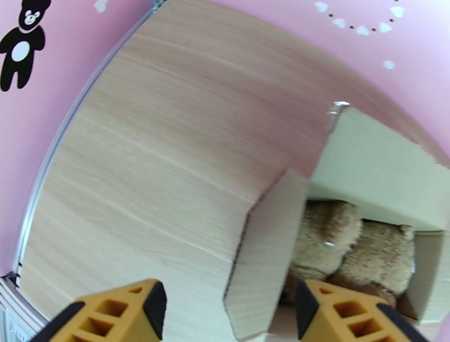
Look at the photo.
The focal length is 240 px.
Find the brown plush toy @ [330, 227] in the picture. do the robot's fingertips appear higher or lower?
Lower.
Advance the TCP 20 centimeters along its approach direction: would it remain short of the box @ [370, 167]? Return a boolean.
False
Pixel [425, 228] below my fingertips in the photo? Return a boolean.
False.
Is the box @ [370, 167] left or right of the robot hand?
Right.
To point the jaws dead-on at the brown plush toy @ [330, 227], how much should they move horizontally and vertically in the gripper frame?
Right: 8.8 centimeters, down: 4.5 centimeters.
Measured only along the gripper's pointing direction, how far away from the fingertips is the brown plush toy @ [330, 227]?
9.1 centimeters.
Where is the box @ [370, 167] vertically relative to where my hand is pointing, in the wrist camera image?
Up: 1.2 centimeters.
